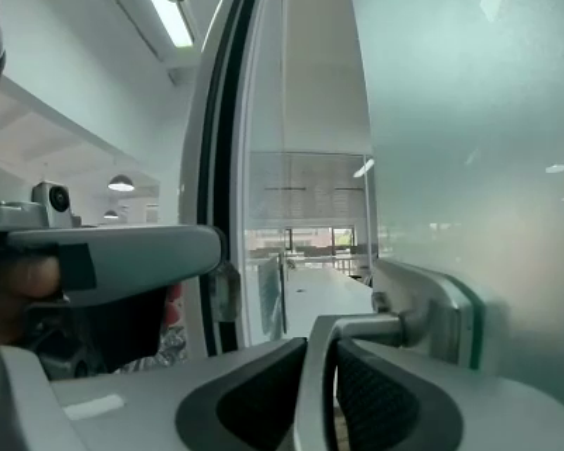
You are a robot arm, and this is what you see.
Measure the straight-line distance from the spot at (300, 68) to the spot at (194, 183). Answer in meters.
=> 3.409 m
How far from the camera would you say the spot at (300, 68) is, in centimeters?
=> 277.1 cm
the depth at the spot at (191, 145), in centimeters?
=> 25.8 cm
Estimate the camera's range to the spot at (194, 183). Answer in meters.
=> 0.257 m
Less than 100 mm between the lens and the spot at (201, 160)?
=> No
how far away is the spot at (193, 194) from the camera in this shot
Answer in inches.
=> 10.1 in
